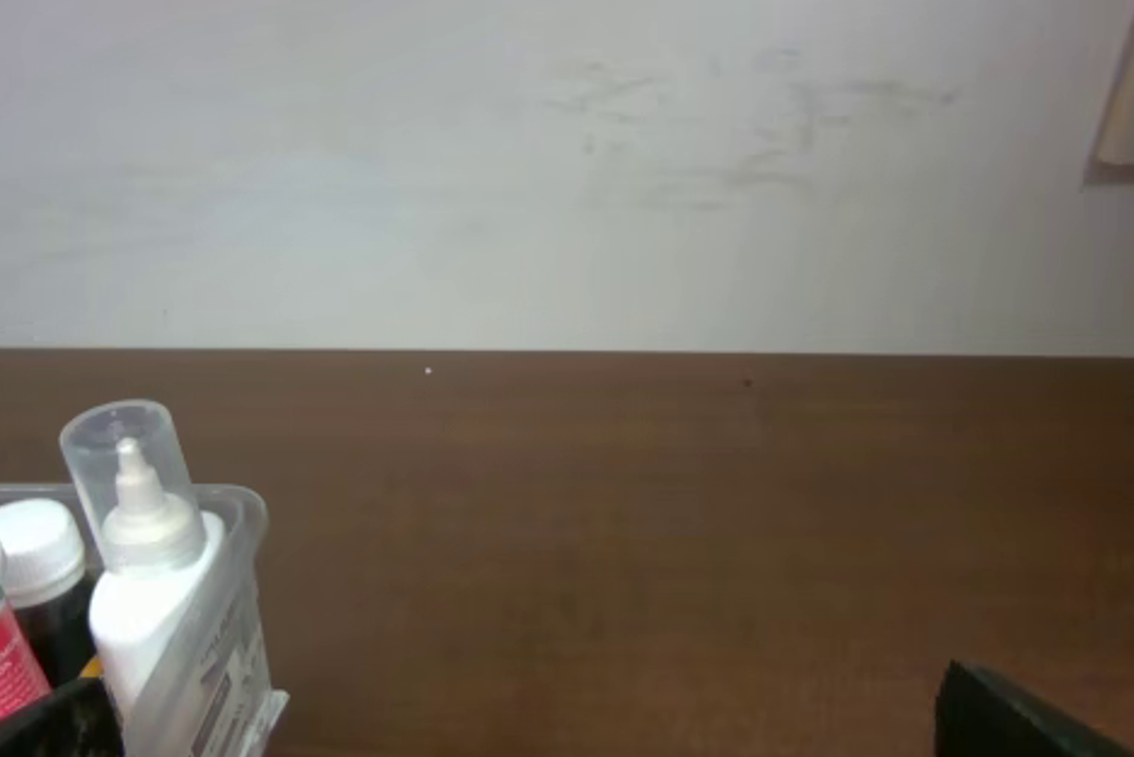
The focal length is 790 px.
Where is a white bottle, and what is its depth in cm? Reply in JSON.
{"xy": [155, 535], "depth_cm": 22.9}
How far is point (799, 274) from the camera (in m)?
0.59
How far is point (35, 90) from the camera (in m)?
0.57
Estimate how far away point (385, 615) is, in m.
0.37
